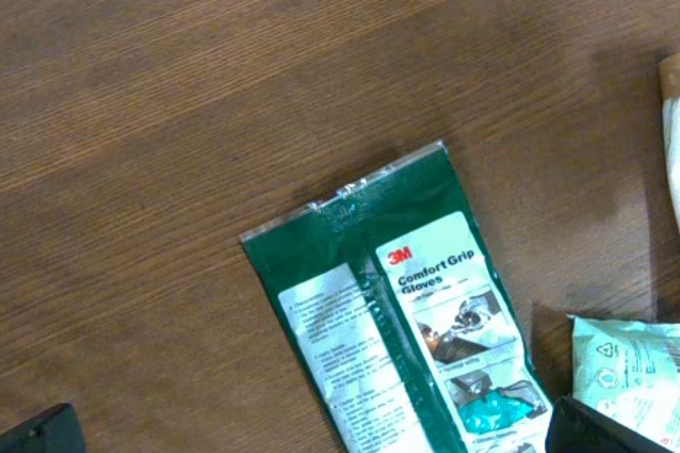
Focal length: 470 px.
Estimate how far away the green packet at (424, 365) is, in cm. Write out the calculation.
True size: about 13.2 cm
Opposite edges: (328, 412), (515, 322)
Apparent size = sqrt((515 - 328)^2 + (412 - 322)^2) = 208 px
Depth = focal length * true size / apparent size = 470 * 13.2 / 208 = 29.8 cm
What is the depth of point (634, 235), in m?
0.336
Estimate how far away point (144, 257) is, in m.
0.308
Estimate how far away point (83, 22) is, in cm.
30.9
